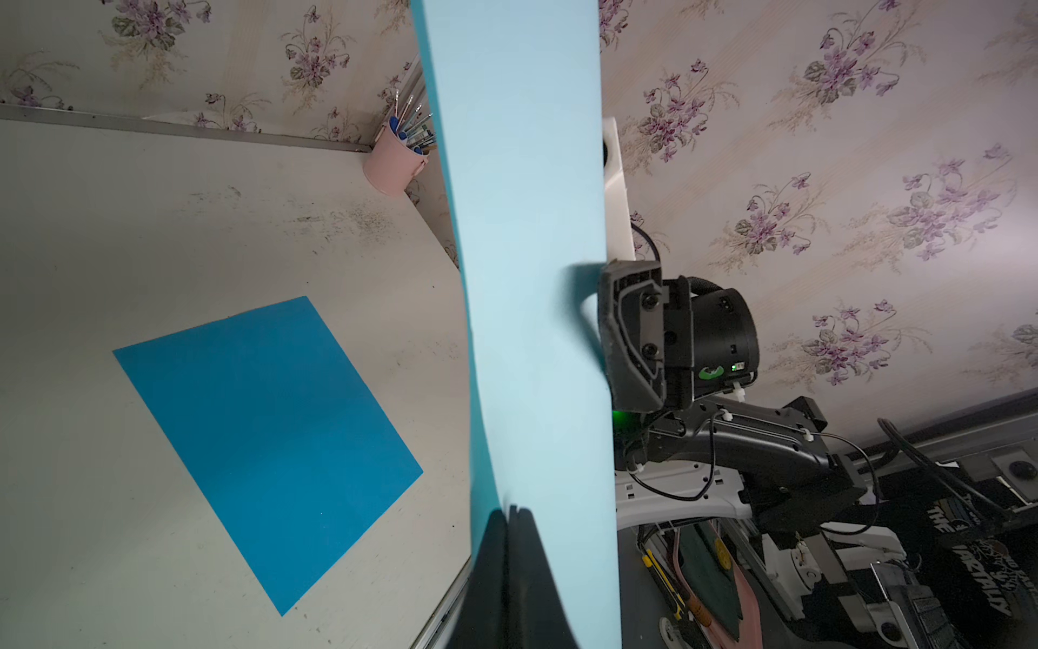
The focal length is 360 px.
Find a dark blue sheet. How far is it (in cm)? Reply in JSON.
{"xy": [270, 439], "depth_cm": 41.9}
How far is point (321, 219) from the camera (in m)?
0.63
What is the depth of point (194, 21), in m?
0.48
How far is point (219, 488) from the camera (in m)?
0.37
